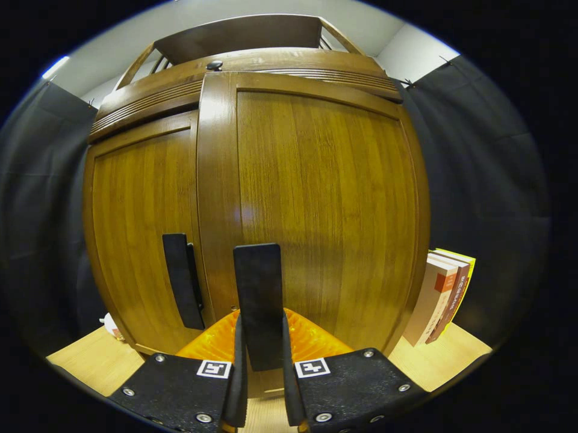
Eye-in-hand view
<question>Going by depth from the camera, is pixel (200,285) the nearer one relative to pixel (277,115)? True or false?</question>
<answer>False</answer>
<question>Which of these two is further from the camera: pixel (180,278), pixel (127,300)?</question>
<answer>pixel (127,300)</answer>
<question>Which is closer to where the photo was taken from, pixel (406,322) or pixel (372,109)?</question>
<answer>pixel (372,109)</answer>
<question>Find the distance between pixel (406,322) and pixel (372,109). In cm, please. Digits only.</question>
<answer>39.7</answer>
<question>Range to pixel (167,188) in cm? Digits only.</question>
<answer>22.2</answer>
